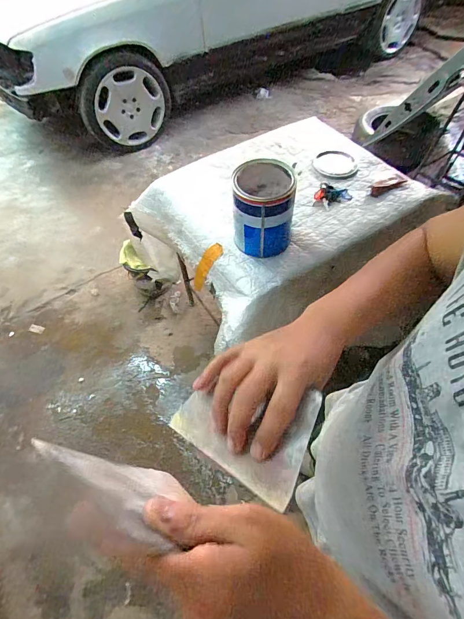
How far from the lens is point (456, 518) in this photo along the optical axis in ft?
0.834

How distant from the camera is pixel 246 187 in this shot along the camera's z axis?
39.02 inches

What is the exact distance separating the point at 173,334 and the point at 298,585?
158.3 cm

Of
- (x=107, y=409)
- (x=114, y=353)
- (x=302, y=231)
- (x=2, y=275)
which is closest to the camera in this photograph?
(x=302, y=231)

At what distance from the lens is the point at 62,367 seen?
1655mm

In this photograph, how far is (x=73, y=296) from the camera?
1922 millimetres

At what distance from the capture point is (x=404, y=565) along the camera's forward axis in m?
0.289

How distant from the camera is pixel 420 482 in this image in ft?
0.935

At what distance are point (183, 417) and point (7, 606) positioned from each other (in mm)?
1423

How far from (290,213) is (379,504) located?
70.8 centimetres

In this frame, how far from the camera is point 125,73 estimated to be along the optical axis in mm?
2396

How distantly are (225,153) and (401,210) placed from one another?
2.106 ft

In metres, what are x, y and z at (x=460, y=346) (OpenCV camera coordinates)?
(0.184, 0.030, 0.286)

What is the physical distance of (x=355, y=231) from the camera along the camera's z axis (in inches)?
42.11

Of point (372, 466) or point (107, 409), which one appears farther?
point (107, 409)

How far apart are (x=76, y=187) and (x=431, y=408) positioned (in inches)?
107.07

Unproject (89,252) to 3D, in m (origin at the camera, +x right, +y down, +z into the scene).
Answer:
(-0.839, -0.336, 2.094)

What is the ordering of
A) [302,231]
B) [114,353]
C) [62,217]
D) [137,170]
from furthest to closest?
[137,170]
[62,217]
[114,353]
[302,231]

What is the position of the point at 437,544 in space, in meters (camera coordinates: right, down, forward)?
(0.154, 0.176, 0.265)

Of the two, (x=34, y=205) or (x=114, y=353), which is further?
(x=34, y=205)

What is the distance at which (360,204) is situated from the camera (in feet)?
3.718

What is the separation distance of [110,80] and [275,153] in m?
1.701

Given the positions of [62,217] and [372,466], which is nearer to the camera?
[372,466]
